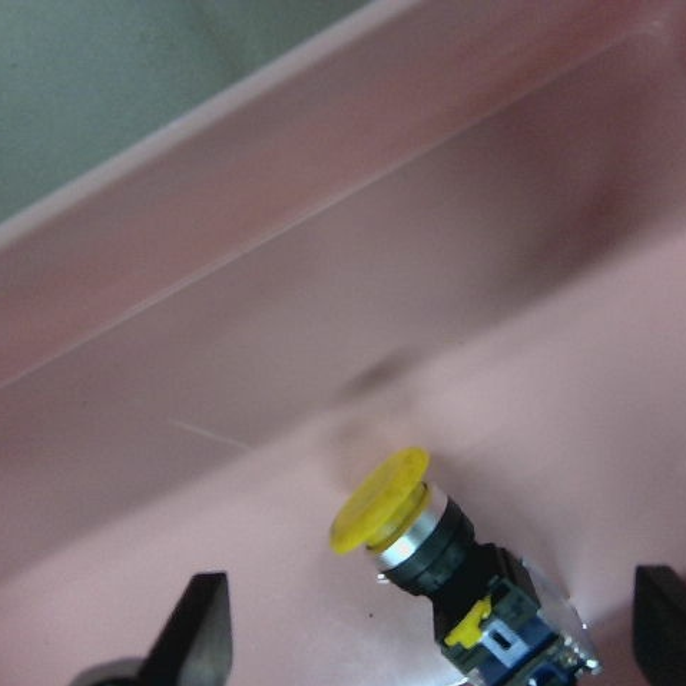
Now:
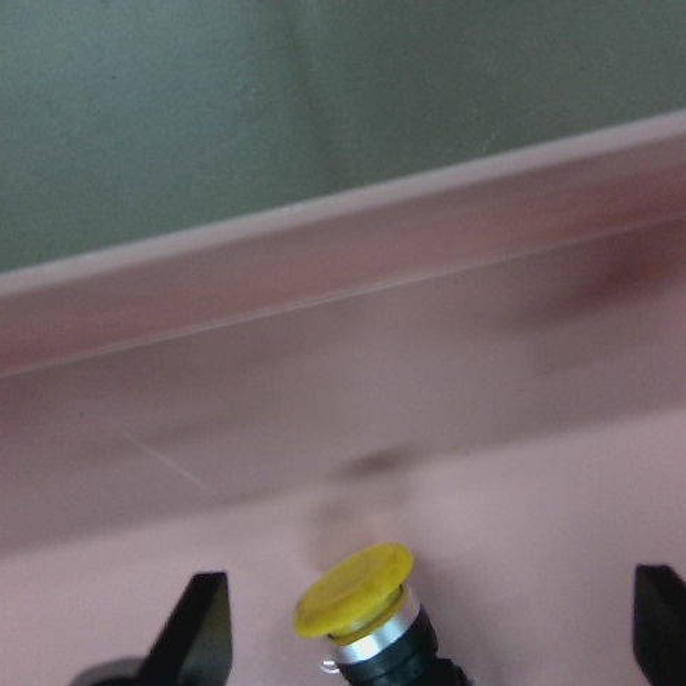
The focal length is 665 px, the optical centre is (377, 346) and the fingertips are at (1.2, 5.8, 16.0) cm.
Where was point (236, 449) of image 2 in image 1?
[239, 398]
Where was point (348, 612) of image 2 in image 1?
[375, 519]
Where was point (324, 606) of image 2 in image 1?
[353, 520]
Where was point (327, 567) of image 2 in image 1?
[354, 486]
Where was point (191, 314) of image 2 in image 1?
[150, 277]
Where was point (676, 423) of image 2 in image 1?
[665, 258]
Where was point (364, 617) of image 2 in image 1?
[393, 521]
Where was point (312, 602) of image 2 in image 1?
[343, 520]
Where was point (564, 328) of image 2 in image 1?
[528, 194]
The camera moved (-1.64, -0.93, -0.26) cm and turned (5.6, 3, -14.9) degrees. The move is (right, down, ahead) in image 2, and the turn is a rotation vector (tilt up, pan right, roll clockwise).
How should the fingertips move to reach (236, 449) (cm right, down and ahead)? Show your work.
Same point in image 1: (239, 398)
Lens distortion: small
Corrected for the turn = (239, 398) rotated by (-5.6, -3, 14.9) degrees = (184, 422)
Parallax in x = 184 - 236 = -52 px
Pixels from centre = 184 - 377 = -193 px
Depth = (focal length · move right - pixels from centre · move ahead) / parallax = (665 · (-1.64) - (-193) · (-0.26)) / (-52) = (-1090.6 - 50.18) / (-52) = -1140.78 / (-52) = 21.9 cm
Right of the camera = (x - centre x) · depth / focal length = (236 - 377) · 21.9 / 665 = -4.6 cm
Down from the camera = (y - centre y) · depth / focal length = (449 - 346) · 21.9 / 665 = 3.4 cm
Offset = (right, down, depth) - fingertips = (-4.6, 3.4, 21.9) - (1.2, 5.8, 16.0) = (-5.8, -2.4, 5.9) cm
Between the fingers? no
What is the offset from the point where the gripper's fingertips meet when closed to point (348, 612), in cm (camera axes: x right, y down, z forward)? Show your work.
Same point in image 1: (375, 519)
Lens distortion: small
Corrected for the turn = (375, 519) rotated by (-5.6, -3, 14.9) degrees = (285, 579)
Parallax in x = 285 - 348 = -63 px
Pixels from centre = 285 - 377 = -92 px
Depth = (focal length · move right - pixels from centre · move ahead) / parallax = (665 · (-1.64) - (-92) · (-0.26)) / (-63) = (-1090.6 - 23.92) / (-63) = -1114.52 / (-63) = 17.7 cm
Right of the camera = (x - centre x) · depth / focal length = (348 - 377) · 17.7 / 665 = -0.8 cm
Down from the camera = (y - centre y) · depth / focal length = (612 - 346) · 17.7 / 665 = 7.1 cm
Offset = (right, down, depth) - fingertips = (-0.8, 7.1, 17.7) - (1.2, 5.8, 16.0) = (-2.0, 1.3, 1.7) cm
Between the fingers? maybe
